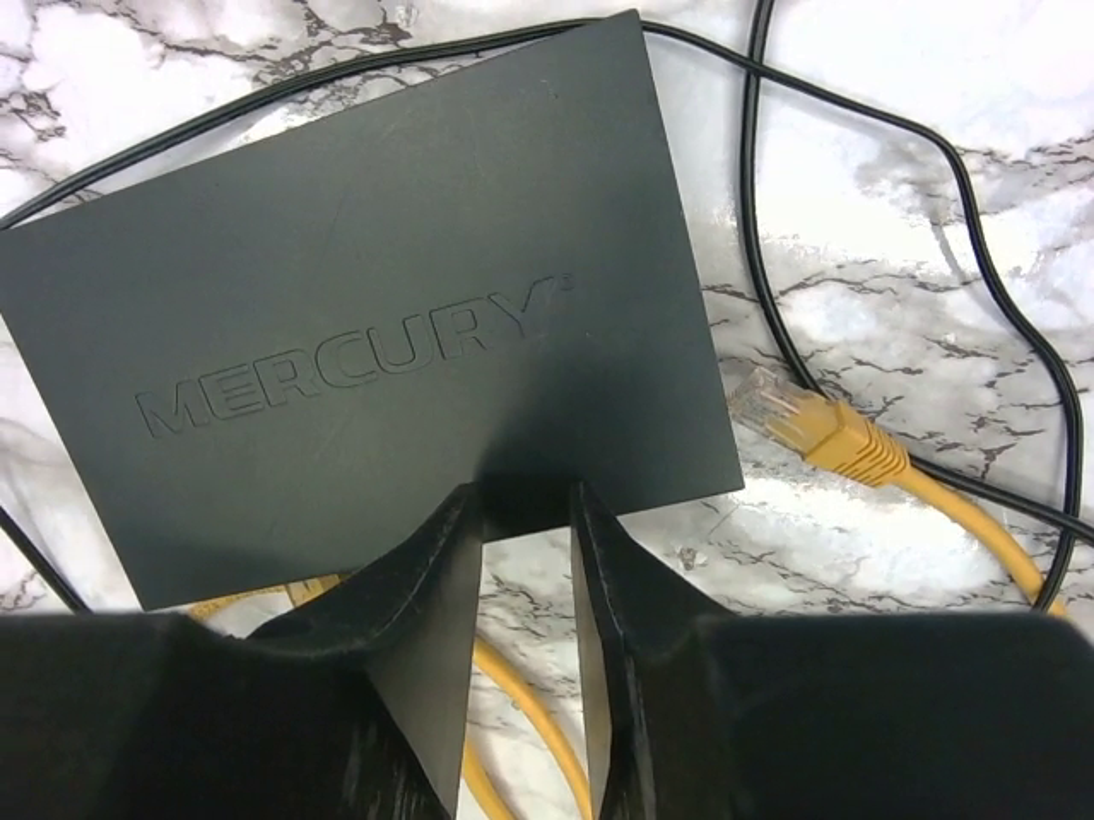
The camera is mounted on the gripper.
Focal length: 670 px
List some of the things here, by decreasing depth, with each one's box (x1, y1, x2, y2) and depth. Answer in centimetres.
1. black cable: [0, 506, 91, 612], 20.5 cm
2. yellow ethernet cable: [188, 576, 593, 820], 19.4 cm
3. yellow ethernet cable: [728, 367, 1043, 601], 14.3 cm

